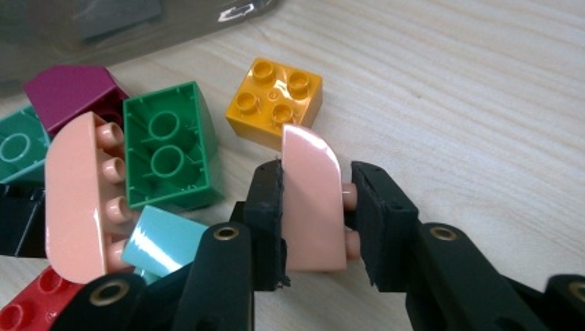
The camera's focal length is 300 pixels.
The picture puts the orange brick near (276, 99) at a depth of 12.4 centimetres.
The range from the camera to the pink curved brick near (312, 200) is 9.1 centimetres.
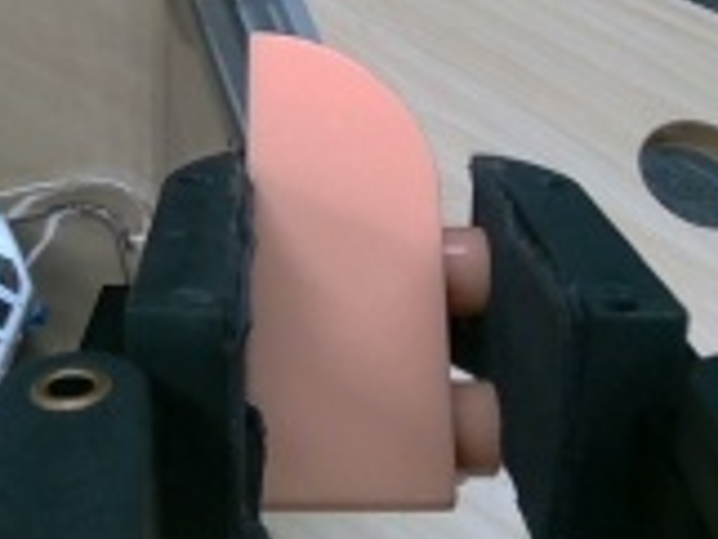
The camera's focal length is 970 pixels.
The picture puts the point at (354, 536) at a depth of 29.6 centimetres.
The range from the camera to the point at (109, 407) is 6.8 centimetres.
